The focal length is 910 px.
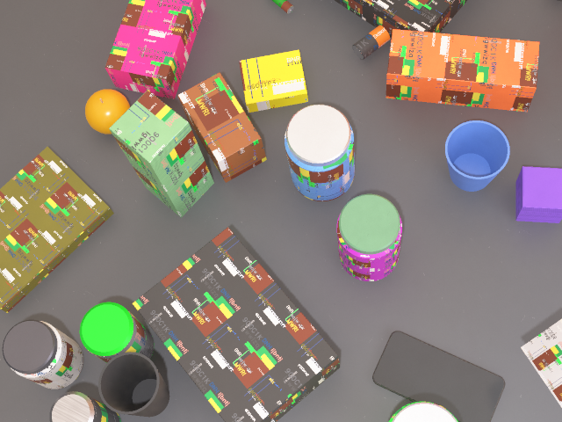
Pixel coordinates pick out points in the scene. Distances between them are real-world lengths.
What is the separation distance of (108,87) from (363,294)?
0.487m

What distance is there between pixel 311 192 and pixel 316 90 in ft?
0.569

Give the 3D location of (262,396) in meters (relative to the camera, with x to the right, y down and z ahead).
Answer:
(-0.021, 0.221, 1.084)

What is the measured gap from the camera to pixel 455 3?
50.86 inches

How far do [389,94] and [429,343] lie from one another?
35.4 centimetres

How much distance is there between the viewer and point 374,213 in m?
1.100

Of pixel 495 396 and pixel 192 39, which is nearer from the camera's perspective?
pixel 495 396

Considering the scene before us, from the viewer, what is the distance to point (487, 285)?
3.908 feet

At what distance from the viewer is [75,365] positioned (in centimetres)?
117.0

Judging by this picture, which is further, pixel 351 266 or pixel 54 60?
pixel 54 60

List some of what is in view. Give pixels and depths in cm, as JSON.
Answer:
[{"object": "can", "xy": [114, 332], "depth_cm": 108.7}]

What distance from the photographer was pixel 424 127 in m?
1.275

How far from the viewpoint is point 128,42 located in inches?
50.80

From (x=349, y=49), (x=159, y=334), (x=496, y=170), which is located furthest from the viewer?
(x=349, y=49)

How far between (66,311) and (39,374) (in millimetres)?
142

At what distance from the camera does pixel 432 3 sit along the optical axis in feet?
4.195

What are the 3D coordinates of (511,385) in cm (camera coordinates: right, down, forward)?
(29.1, 22.0, 114.5)

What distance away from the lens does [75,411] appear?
104.7cm
